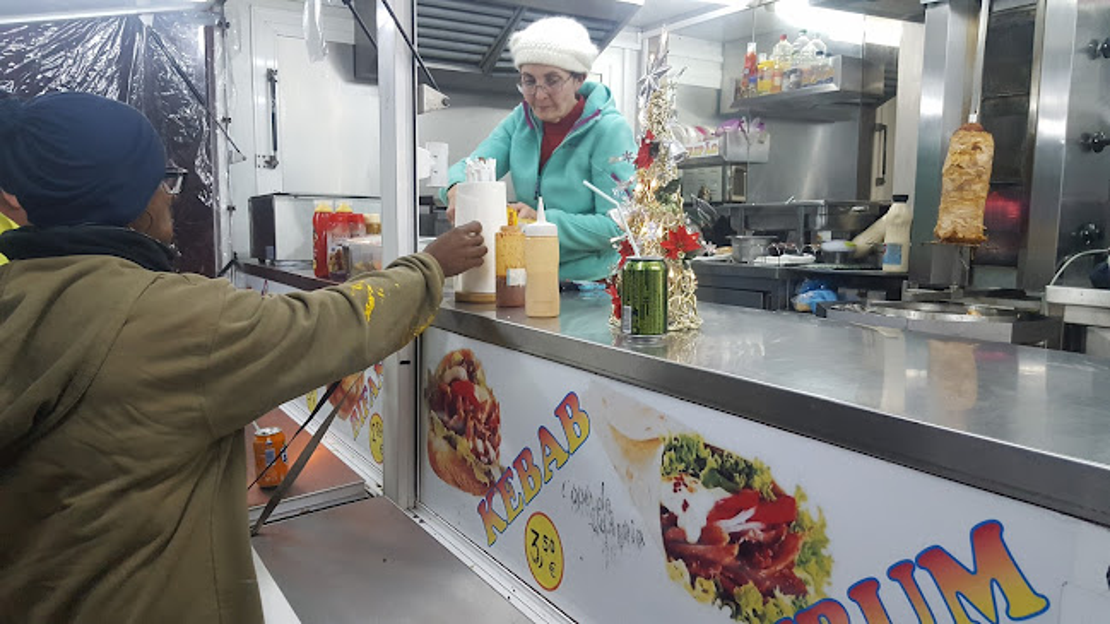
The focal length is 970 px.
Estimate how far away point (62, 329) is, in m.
1.178
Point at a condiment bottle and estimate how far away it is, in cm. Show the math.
Location: (541, 265)
Opposite edges: (541, 197), (543, 315)
Size in the image = sqrt((543 - 541)**2 + (315 - 197)**2) = 118 px
Real size ~ 21.5 cm
Depth = focal length * real size / size in the image = 970 * 21.5 / 118 = 176.7 cm
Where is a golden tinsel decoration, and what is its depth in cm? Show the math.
Location: (662, 211)
Opposite edges: (661, 81), (673, 330)
Size in the image = sqrt((673 - 661)**2 + (330 - 81)**2) = 249 px
Real size ~ 42.2 cm
Depth = focal length * real size / size in the image = 970 * 42.2 / 249 = 164.4 cm
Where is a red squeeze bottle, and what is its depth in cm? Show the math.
Location: (322, 240)
Opposite edges: (320, 276), (322, 204)
Size in the image = sqrt((322 - 320)**2 + (276 - 204)**2) = 72 px
Real size ~ 19.4 cm
Depth = focal length * real size / size in the image = 970 * 19.4 / 72 = 261.4 cm
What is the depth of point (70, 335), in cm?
117.5
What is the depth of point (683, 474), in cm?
133.4
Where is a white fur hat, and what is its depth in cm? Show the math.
Location: (555, 45)
Opposite edges: (508, 41), (596, 48)
Size in the image = sqrt((596 - 508)**2 + (48 - 41)**2) = 88 px
Real size ~ 19.5 cm
Depth = focal length * real size / size in the image = 970 * 19.5 / 88 = 214.9 cm
